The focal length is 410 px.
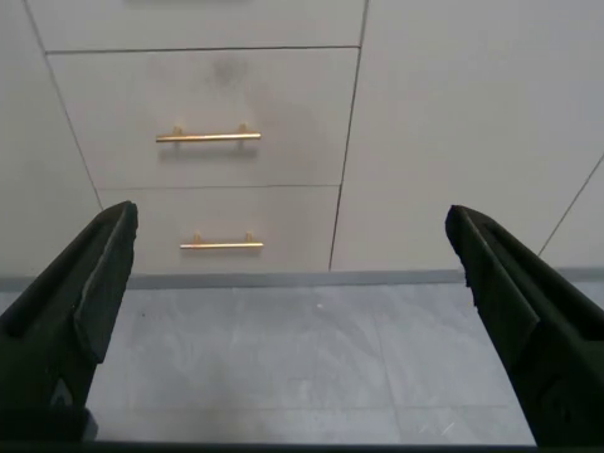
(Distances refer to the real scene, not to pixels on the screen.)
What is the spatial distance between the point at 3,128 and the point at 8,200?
0.534 feet

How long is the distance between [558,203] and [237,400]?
715mm

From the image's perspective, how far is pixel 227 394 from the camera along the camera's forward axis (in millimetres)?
773

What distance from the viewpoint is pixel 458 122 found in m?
0.688

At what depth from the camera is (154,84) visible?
576 mm

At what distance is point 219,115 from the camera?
0.627 m

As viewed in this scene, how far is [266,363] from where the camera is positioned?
0.814 metres

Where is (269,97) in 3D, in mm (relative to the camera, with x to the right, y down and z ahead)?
(-50, -195, 619)

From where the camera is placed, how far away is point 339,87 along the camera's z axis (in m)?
0.624

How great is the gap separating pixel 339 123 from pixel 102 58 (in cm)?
36.1

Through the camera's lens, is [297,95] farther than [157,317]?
No

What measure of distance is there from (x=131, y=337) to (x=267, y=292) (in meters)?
0.305

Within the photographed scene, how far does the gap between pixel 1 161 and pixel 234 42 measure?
1.435ft

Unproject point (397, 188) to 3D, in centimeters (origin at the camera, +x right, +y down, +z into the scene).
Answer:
(17.1, -7.0, 76.8)

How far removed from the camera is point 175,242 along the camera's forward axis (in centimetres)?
81.4

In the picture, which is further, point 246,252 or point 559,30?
point 246,252

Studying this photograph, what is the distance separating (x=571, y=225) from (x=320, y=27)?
656mm

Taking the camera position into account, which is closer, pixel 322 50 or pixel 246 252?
pixel 322 50

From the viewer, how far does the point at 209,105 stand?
0.612 metres

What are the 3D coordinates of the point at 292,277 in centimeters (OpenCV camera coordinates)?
(-2.3, 11.4, 92.8)

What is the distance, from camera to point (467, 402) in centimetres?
79.0
